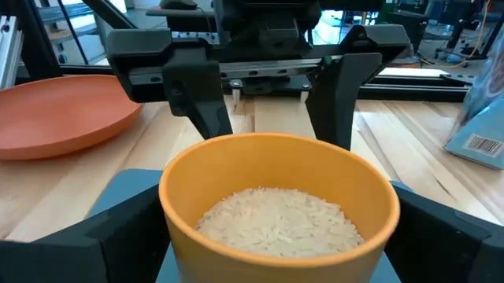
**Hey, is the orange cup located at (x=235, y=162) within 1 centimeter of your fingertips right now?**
No

